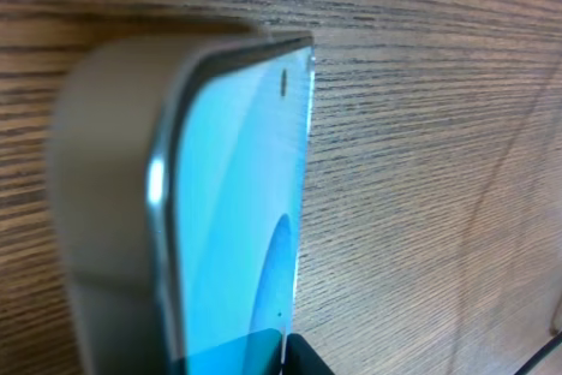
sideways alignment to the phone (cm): left: 0.2
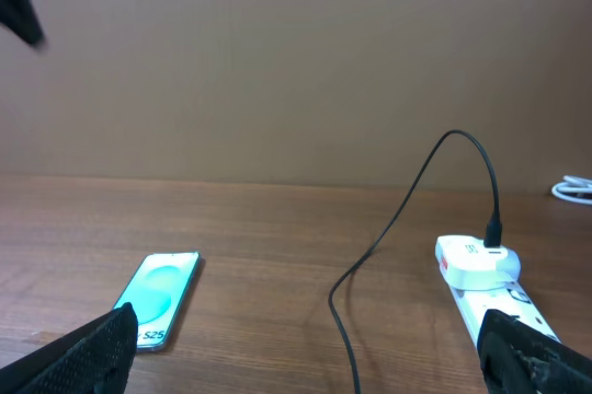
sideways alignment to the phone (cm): left: 16.5
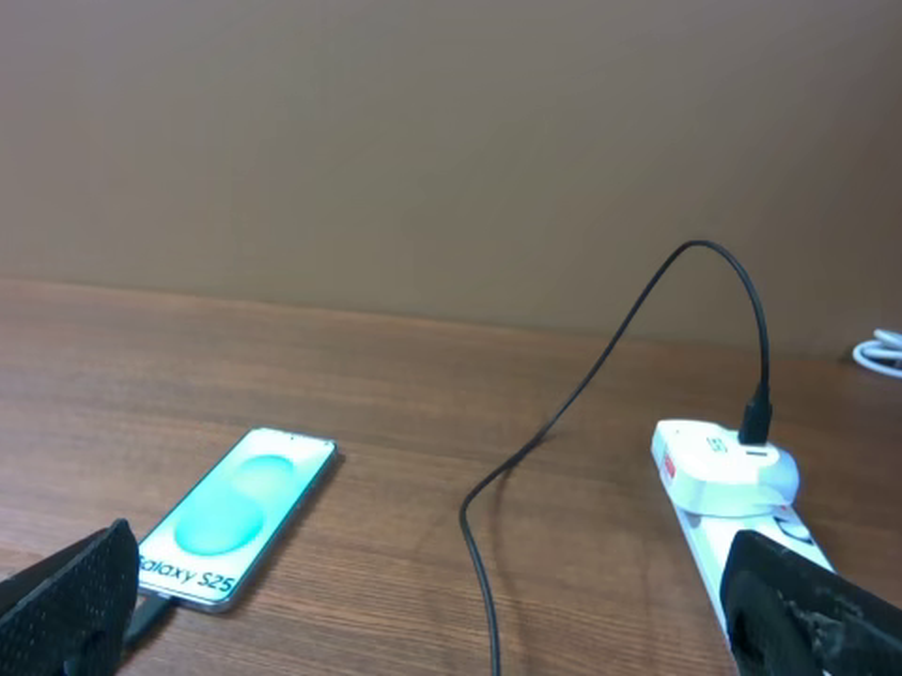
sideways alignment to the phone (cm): left: 12.6
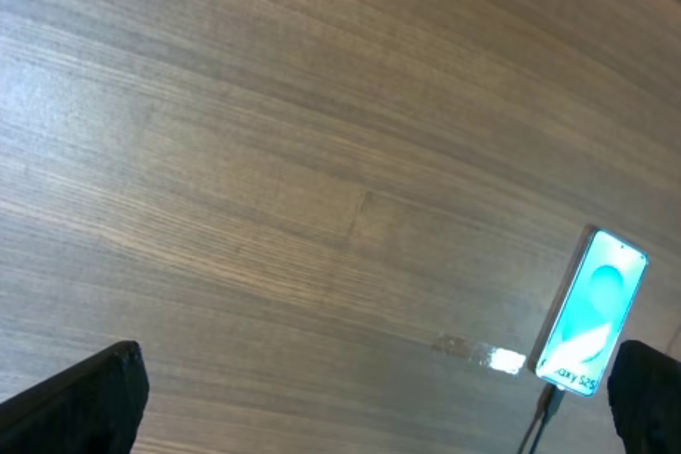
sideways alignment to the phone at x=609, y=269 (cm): right: 21.1
